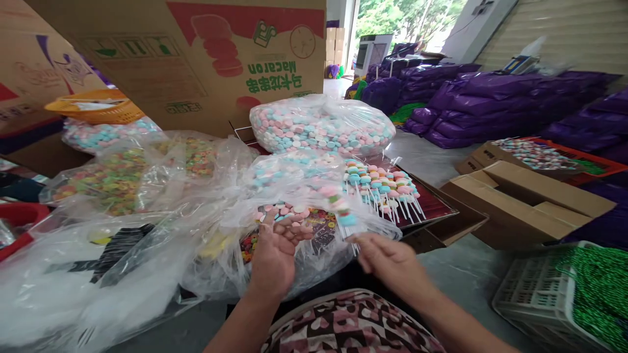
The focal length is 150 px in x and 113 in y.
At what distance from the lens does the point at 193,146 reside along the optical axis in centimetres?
54.2

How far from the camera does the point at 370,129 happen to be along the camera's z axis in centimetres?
48.9

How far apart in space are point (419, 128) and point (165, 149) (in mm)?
2213

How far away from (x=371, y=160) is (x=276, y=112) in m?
0.360

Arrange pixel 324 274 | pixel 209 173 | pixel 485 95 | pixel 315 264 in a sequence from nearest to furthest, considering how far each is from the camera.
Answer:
pixel 315 264 < pixel 324 274 < pixel 209 173 < pixel 485 95

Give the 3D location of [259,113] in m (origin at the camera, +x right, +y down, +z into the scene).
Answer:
(-0.165, -0.259, 0.478)

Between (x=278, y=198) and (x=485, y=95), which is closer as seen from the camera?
(x=278, y=198)

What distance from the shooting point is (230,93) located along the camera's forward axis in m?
0.546

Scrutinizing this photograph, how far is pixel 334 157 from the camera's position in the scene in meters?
0.454

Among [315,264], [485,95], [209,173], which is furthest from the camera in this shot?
[485,95]

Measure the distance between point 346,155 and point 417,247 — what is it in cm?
60.8

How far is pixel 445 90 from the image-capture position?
1509mm

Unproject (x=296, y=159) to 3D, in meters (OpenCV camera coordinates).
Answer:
(-0.046, -0.066, 0.453)

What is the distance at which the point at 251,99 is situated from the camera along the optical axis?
2.005 feet

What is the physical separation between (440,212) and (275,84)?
2.610 ft

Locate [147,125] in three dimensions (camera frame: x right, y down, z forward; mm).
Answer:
(-604, -248, 561)

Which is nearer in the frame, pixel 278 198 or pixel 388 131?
pixel 278 198

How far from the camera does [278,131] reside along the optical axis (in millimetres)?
473

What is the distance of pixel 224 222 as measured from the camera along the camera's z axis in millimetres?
294

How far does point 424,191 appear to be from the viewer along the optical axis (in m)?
0.459

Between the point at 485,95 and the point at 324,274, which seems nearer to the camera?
the point at 324,274

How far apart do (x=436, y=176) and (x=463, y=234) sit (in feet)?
3.081

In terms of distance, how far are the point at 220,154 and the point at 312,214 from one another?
39.6cm
